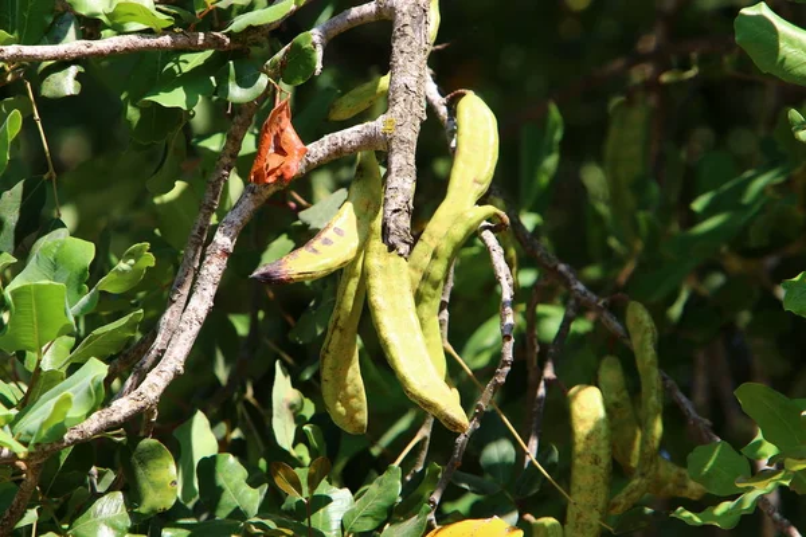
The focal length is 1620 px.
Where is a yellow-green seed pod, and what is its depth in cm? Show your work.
Pixel: (345, 353)
Opposite edges: (344, 430), (362, 251)
Apparent span = sqrt((362 - 344)^2 + (430 - 251)^2) = 180 px
Physical span: about 9.8 cm
Depth = focal length * physical span / apparent span = 1620 * 9.8 / 180 = 88.2 cm
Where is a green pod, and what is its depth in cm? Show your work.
Pixel: (405, 333)
Opposite edges: (372, 223), (453, 430)
Apparent span = sqrt((453 - 372)^2 + (430 - 223)^2) = 222 px
Physical span: about 11.3 cm
Depth = focal length * physical span / apparent span = 1620 * 11.3 / 222 = 82.5 cm
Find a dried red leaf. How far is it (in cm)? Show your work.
Pixel: (278, 147)
Opposite edges: (272, 183), (286, 97)
Apparent span = sqrt((286 - 272)^2 + (183 - 97)^2) = 87 px
Physical span: about 4.7 cm
Depth = focal length * physical span / apparent span = 1620 * 4.7 / 87 = 87.5 cm
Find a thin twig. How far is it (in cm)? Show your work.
Pixel: (208, 289)
Opposite edges: (42, 458), (378, 120)
Apparent span = sqrt((378 - 42)^2 + (458 - 120)^2) = 477 px
Physical span: about 24.8 cm
Depth = focal length * physical span / apparent span = 1620 * 24.8 / 477 = 84.2 cm
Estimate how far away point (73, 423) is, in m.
0.770
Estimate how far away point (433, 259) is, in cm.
87.4
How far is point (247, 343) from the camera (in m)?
1.097
